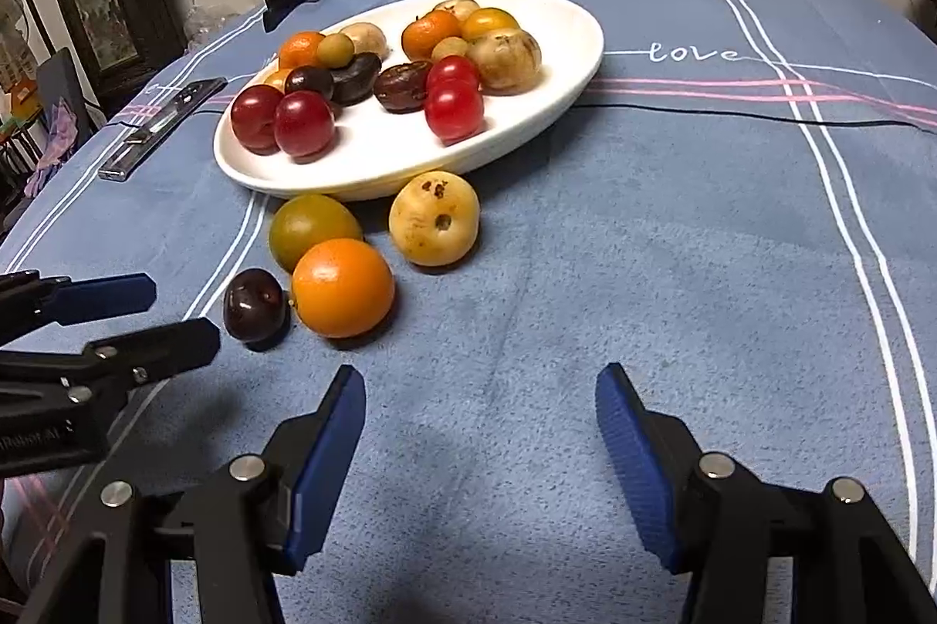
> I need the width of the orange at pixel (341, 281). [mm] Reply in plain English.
I'd put it at 38 millimetres.
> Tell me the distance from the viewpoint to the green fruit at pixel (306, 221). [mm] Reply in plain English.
Depth: 187 millimetres.
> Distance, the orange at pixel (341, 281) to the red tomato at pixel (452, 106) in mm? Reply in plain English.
I get 113 millimetres.
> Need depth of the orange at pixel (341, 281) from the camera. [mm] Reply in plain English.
161 millimetres from the camera.
